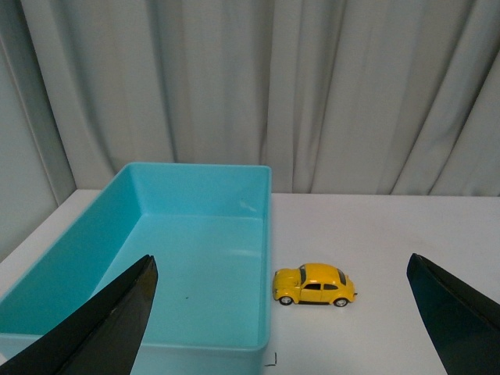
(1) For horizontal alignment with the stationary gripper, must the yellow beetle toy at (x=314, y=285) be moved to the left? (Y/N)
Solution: Y.
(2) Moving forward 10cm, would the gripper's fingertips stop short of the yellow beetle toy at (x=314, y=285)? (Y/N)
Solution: Y.
